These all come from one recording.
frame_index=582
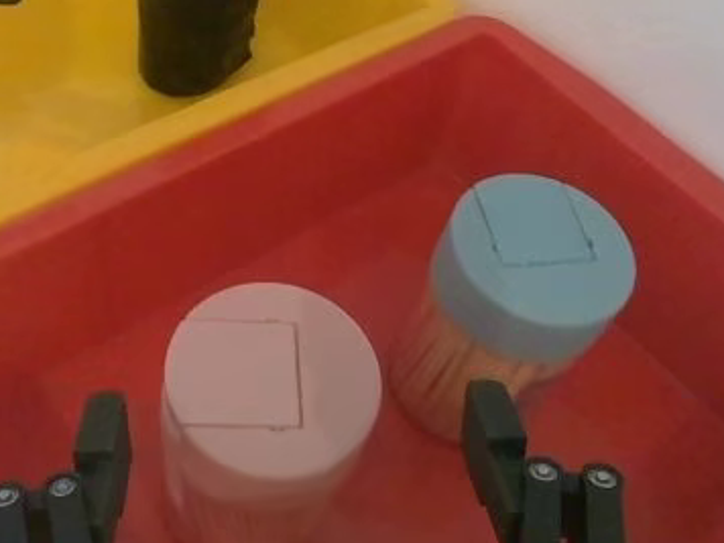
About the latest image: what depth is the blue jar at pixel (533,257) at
about 8.1 in
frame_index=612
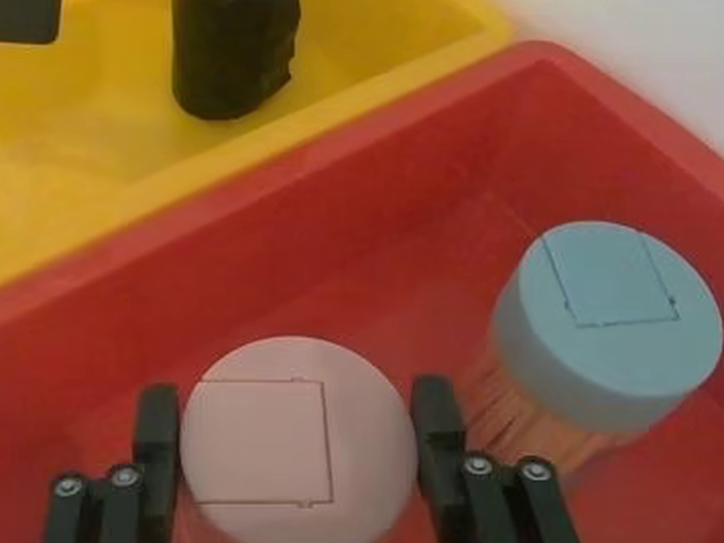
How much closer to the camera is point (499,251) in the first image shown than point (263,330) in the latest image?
2.2 in
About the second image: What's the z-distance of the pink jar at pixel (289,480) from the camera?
about 6.2 in
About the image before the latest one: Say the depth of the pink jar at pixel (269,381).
about 6.8 in
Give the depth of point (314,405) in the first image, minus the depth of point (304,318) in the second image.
-3.7 in
